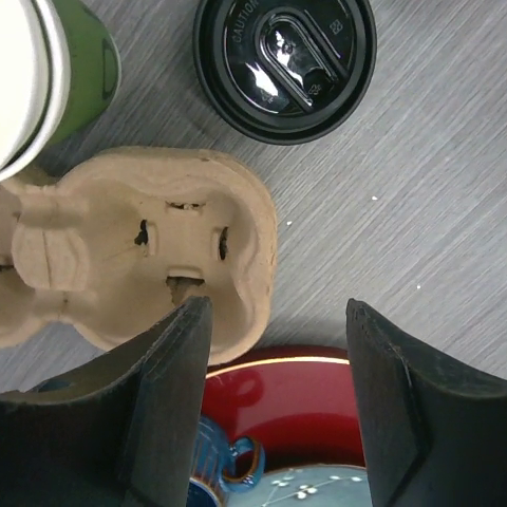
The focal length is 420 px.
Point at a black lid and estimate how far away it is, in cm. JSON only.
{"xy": [284, 66], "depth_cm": 18.9}
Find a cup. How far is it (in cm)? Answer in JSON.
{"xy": [214, 481], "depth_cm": 26.3}
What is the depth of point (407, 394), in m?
0.079
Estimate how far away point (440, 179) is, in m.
0.259
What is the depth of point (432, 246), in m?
0.276
